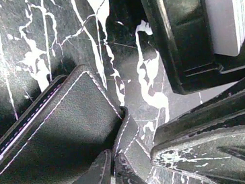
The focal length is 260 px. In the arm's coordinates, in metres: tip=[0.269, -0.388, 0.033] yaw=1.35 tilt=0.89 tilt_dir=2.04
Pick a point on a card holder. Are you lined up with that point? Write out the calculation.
Card holder: pixel (47, 141)
Where the gripper would land if lowered vertically: (111, 157)
Gap right in the picture: about -0.035 m
Gap up in the picture: about 0.018 m
Picture right, in the arm's axes = (cos(yaw), sin(yaw)) = (cos(1.35), sin(1.35)) = (0.219, 0.976)
Picture up, in the arm's axes = (-sin(yaw), cos(yaw)) = (-0.976, 0.219)
Move = gap right * picture right + gap up * picture up = -0.035 * (0.219, 0.976) + 0.018 * (-0.976, 0.219) = (-0.025, -0.030) m
Goal = tip + move = (0.269, -0.388) + (-0.025, -0.030) = (0.244, -0.418) m
Length of the move = sqrt((-0.025)^2 + (-0.030)^2) = 0.039 m
Lined up (within 0.02 m)? 0.039 >= 0.02, so no
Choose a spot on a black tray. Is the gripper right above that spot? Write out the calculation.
Black tray: pixel (168, 33)
Where the gripper would land if lowered vertically: (111, 157)
Gap right in the picture: about 0.025 m
Gap up in the picture: about 0.066 m
Picture right, in the arm's axes = (cos(yaw), sin(yaw)) = (cos(1.35), sin(1.35)) = (0.219, 0.976)
Picture up, in the arm's axes = (-sin(yaw), cos(yaw)) = (-0.976, 0.219)
Move = gap right * picture right + gap up * picture up = 0.025 * (0.219, 0.976) + 0.066 * (-0.976, 0.219) = (-0.059, 0.039) m
Goal = tip + move = (0.269, -0.388) + (-0.059, 0.039) = (0.210, -0.349) m
Length of the move = sqrt((-0.059)^2 + 0.039^2) = 0.071 m
Lined up (within 0.02 m)? 0.071 >= 0.02, so no
